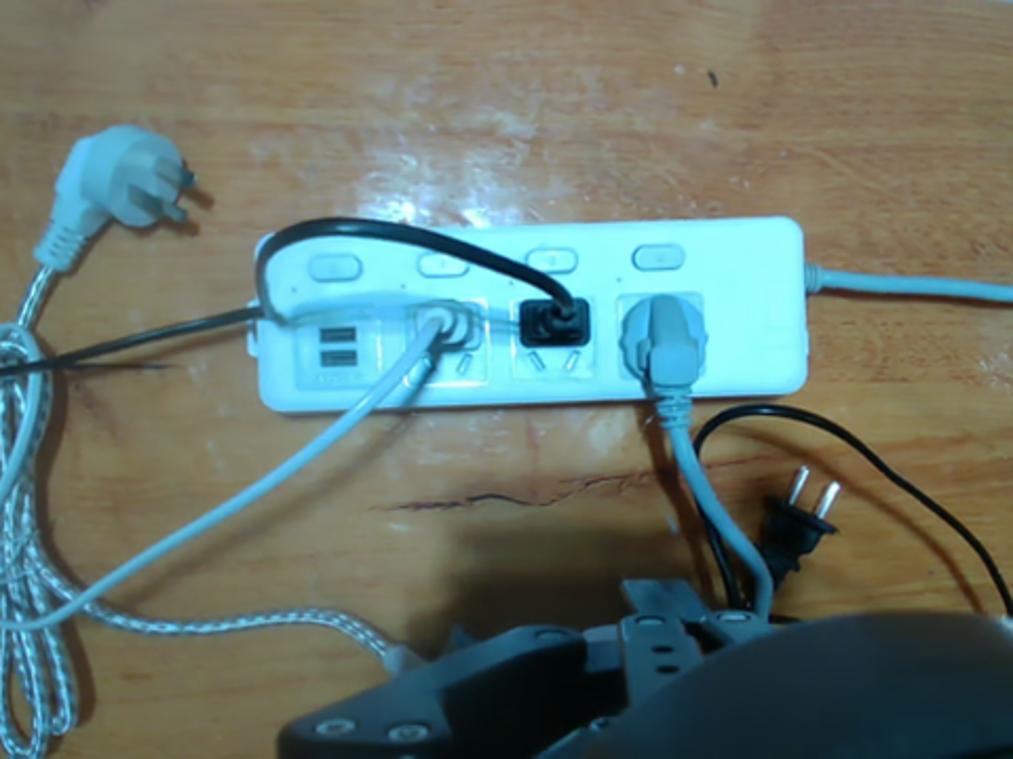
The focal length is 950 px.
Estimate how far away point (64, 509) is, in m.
0.39
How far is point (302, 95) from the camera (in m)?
0.40
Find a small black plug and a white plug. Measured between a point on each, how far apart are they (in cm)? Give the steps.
Small black plug: pixel (798, 528), depth ~ 38.7 cm
White plug: pixel (127, 176), depth ~ 36.7 cm
Difference across the image ~ 29.8 cm
Depth difference = 38.7 - 36.7 = 2.0 cm
Distance = sqrt(difference across the image**2 + depth difference**2) = sqrt(29.8**2 + 2.0**2) = 29.9 cm
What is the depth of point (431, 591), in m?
0.40
